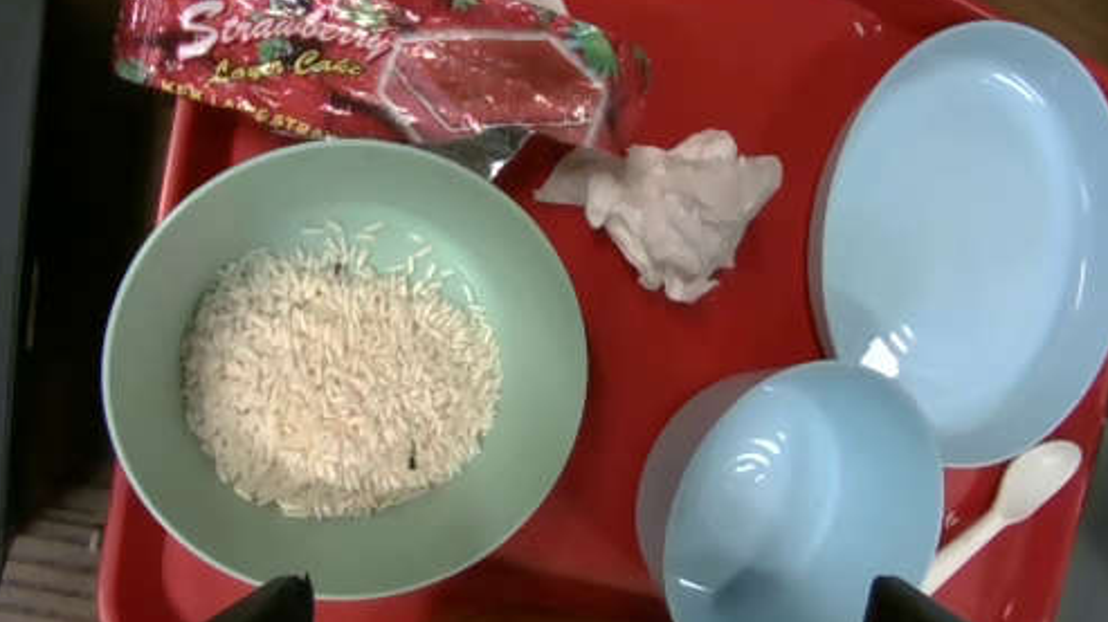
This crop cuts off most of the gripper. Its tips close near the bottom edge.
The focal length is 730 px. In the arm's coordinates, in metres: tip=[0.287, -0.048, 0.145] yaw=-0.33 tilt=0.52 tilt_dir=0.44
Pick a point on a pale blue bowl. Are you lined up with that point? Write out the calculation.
Pale blue bowl: at (789, 488)
Spot straight below the gripper: (421, 422)
Error right in the picture: about 0.151 m
Error up in the picture: about -0.040 m
Picture right, in the arm's axes = (cos(yaw), sin(yaw)) = (cos(-0.33), sin(-0.33)) = (0.946, -0.324)
Picture up, in the arm's axes = (-sin(yaw), cos(yaw)) = (0.324, 0.946)
Move = error right * picture right + error up * picture up = 0.151 * (0.946, -0.324) + (-0.040) * (0.324, 0.946) = (0.130, -0.087) m
Goal = tip + move = (0.287, -0.048) + (0.130, -0.087) = (0.417, -0.135) m
Distance to move = sqrt(0.130^2 + (-0.087)^2) = 0.156 m
Lined up (within 0.02 m)? 0.156 >= 0.02, so no
